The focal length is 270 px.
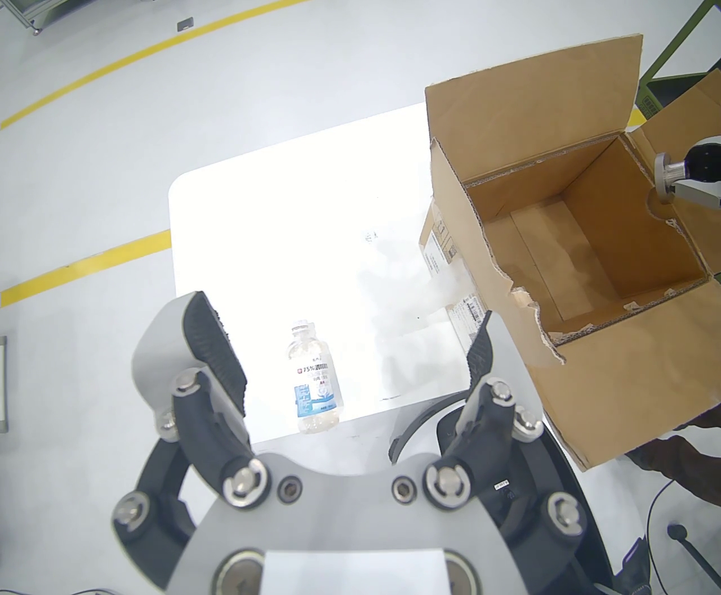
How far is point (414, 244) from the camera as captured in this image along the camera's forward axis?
471 millimetres

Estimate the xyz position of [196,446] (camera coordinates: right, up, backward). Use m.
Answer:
(-0.041, -0.038, -0.069)

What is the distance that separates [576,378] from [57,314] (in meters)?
0.908

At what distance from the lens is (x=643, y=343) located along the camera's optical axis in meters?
0.254

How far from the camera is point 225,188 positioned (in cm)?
51.8

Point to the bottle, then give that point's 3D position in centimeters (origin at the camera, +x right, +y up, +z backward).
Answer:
(314,382), at (-5.6, -12.7, -42.1)

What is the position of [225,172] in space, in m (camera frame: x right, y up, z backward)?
(-0.248, 0.256, -0.523)

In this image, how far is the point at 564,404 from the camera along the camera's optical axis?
0.244 m

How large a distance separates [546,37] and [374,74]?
458 millimetres

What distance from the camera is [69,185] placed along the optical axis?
611mm

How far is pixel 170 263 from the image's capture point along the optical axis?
529 mm

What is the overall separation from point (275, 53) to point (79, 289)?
0.731m

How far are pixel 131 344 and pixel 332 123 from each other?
60.9 centimetres

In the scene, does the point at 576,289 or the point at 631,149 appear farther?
the point at 576,289

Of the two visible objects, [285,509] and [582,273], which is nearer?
[285,509]

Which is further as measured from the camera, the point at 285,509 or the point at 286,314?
the point at 286,314

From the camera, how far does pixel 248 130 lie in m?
0.581

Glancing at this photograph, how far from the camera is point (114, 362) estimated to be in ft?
1.675
